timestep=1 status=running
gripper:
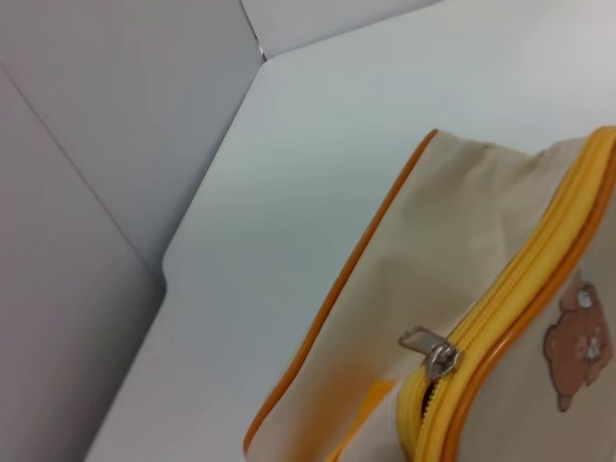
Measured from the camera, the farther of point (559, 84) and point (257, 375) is point (559, 84).
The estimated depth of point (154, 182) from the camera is 21.0 inches.
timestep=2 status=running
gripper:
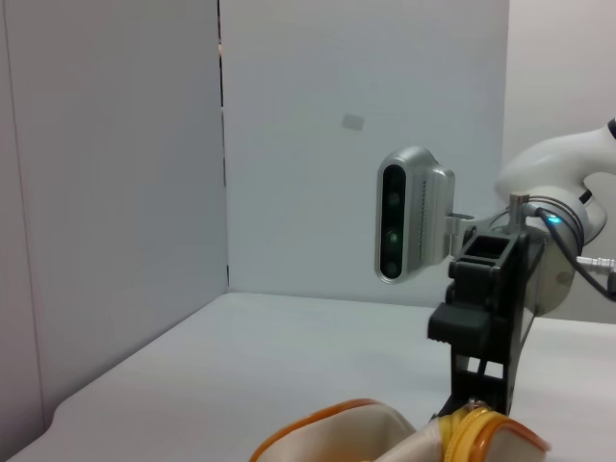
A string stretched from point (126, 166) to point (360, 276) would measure 15.1 inches.
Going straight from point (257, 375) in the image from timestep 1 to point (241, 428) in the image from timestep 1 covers 1.4 inches.
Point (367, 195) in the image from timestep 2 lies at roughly 33.6 inches from the camera.
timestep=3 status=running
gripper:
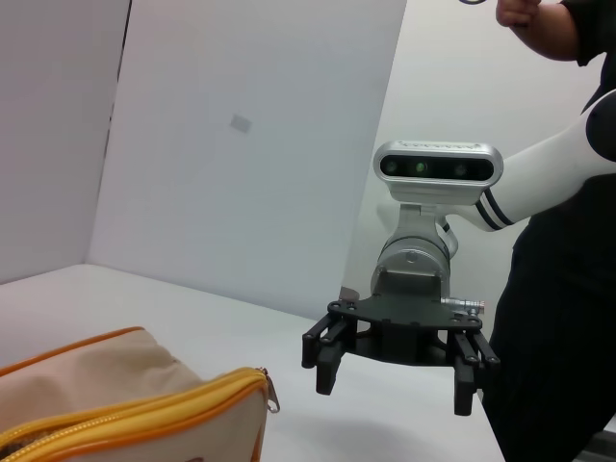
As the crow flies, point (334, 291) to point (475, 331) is 20.9 inches.
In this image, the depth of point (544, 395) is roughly 34.5 inches.
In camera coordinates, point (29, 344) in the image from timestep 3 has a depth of 23.3 inches.
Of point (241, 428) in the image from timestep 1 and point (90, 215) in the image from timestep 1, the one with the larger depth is point (90, 215) in the image from timestep 1.
